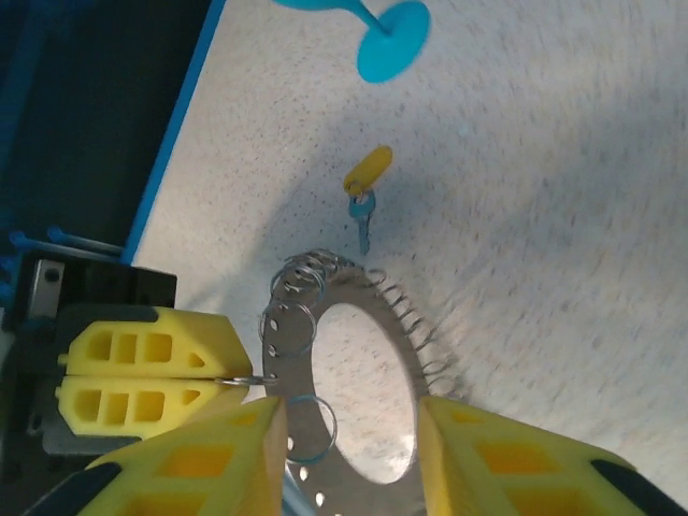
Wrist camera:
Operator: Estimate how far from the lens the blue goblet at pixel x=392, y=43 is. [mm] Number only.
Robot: 352
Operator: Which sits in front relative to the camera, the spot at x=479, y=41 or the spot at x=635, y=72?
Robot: spot at x=635, y=72
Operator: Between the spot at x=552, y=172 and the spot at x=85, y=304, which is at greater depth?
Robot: spot at x=552, y=172
